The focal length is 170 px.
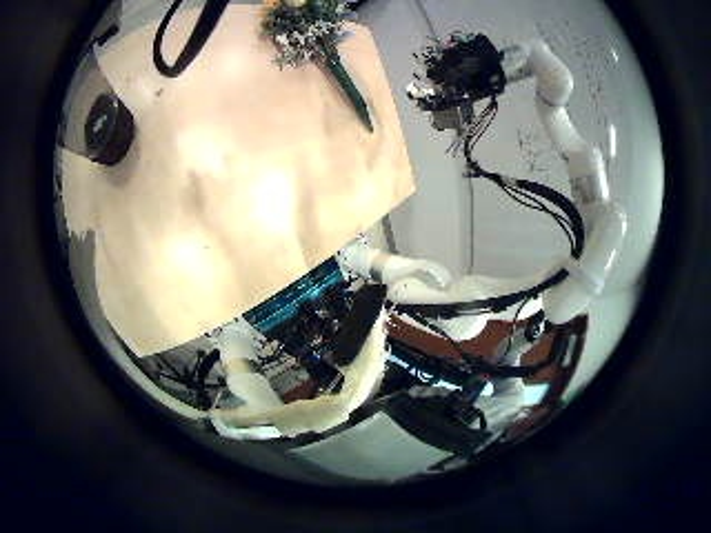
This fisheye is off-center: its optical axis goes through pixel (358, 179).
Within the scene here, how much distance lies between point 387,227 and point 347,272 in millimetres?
1151

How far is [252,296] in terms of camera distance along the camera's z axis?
289 mm

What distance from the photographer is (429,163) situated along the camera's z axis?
1.09m

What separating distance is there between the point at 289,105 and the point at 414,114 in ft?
2.96

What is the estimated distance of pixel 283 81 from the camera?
0.35 meters

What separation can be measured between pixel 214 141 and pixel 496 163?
1192 millimetres

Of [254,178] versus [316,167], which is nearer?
[254,178]

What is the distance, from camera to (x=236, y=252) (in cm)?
28.2

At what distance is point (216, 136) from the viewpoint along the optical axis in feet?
0.86

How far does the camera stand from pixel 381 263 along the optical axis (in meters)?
0.42

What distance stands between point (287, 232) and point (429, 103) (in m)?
0.41

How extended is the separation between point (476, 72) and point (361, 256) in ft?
1.81

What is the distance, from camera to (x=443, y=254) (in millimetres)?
1250

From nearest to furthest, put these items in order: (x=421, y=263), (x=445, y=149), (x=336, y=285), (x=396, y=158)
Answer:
(x=421, y=263) < (x=336, y=285) < (x=396, y=158) < (x=445, y=149)

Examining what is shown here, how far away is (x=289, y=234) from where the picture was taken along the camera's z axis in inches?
14.36

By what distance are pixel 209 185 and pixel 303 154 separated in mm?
218

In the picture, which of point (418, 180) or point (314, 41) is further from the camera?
point (418, 180)

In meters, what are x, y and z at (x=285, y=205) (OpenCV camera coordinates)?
(-0.165, 0.057, 0.362)

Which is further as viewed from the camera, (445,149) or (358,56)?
(445,149)

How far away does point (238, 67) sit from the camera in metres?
0.28

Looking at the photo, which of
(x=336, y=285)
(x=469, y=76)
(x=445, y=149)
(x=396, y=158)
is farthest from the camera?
(x=445, y=149)

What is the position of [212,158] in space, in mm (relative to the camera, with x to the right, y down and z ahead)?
(-284, -42, 259)

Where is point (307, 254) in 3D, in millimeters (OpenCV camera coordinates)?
(-127, 186, 392)
